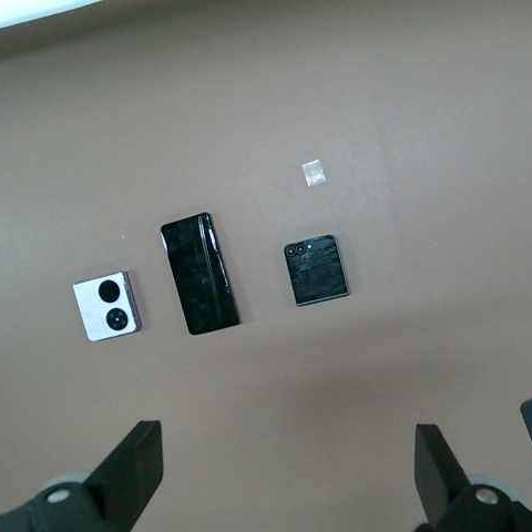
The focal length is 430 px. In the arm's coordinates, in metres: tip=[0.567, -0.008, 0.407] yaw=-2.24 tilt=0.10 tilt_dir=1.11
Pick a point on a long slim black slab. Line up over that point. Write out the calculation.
Long slim black slab: pixel (200, 273)
Spot straight below the gripper: (339, 284)
Offset right in the image ≈ -0.189 m
Offset up in the image ≈ 0.016 m
Image right, in the arm's axes = (cos(yaw), sin(yaw)) = (cos(-2.24), sin(-2.24)) = (-0.620, -0.784)
Image up, in the arm's axes = (-sin(yaw), cos(yaw)) = (0.784, -0.620)
Move = offset right × image right + offset up × image up = -0.189 × (-0.620, -0.784) + 0.016 × (0.784, -0.620) = (0.130, 0.138) m
Target = tip + move = (0.567, -0.008) + (0.130, 0.138) = (0.697, 0.130) m
Distance to move = √(0.130² + 0.138²) = 0.190 m
Already lined up (within 0.02 m)? 0.190 ≥ 0.02, so no
